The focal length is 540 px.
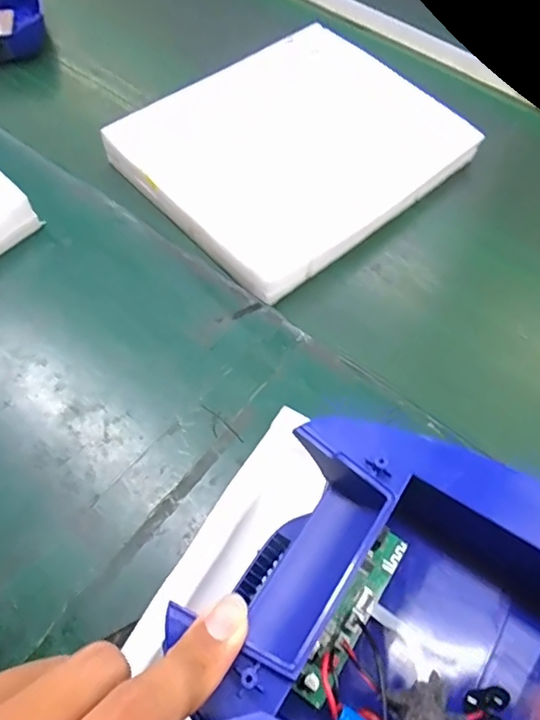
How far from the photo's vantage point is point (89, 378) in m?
0.501

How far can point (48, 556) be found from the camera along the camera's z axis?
0.432 m

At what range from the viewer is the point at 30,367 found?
497mm

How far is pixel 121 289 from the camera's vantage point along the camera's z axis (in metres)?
0.550

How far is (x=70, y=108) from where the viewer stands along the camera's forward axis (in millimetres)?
717

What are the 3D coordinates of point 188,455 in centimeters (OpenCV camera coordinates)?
(-7.1, 8.3, 47.2)

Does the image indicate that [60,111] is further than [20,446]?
Yes

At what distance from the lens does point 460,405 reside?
0.731 meters

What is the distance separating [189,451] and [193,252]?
0.224 metres

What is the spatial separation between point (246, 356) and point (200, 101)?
34.8 cm

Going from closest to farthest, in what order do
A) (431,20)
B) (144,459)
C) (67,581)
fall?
(67,581) < (144,459) < (431,20)

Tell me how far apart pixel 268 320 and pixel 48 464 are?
0.794 feet

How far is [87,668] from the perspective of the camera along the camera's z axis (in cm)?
16.8

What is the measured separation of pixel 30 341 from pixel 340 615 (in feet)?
1.290

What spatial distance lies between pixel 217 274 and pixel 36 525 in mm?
292

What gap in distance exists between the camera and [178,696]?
0.167 metres

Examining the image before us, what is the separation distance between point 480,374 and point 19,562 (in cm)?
57.8

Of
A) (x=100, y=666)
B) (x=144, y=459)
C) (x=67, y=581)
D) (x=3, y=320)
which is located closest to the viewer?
(x=100, y=666)

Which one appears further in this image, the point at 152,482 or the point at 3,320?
the point at 3,320

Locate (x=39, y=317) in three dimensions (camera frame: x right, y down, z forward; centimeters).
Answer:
(-22.1, -4.1, 52.4)

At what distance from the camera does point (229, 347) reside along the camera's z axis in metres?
0.526

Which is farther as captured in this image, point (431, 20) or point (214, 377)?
point (431, 20)

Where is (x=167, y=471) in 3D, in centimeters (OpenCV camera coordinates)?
(-8.7, 9.5, 46.4)
